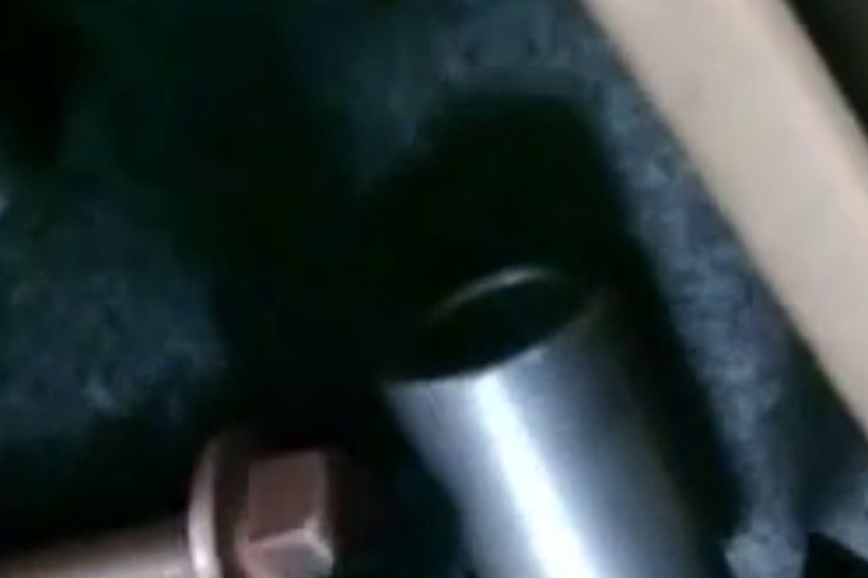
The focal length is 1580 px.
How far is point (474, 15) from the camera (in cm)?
12.0
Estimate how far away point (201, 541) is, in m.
0.128
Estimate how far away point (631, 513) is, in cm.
12.2
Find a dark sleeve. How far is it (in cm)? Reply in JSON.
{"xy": [551, 467], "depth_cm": 11.9}
